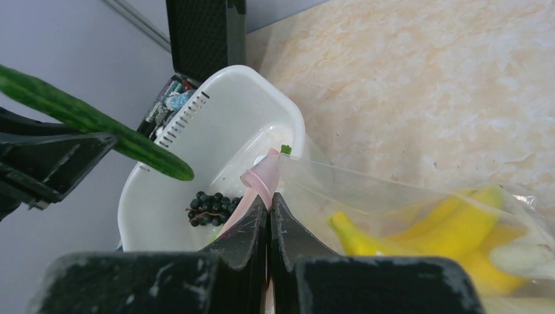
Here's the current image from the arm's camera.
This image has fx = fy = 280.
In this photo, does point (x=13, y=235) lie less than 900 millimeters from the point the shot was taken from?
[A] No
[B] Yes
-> [B]
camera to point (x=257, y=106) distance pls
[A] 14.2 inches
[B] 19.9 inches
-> [B]
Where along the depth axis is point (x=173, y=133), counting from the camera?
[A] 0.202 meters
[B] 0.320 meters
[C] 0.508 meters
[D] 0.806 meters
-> [C]
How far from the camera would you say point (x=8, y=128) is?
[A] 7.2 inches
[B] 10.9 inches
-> [B]
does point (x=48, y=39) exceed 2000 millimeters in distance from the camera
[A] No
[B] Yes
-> [A]
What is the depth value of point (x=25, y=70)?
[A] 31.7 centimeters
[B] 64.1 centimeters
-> [B]
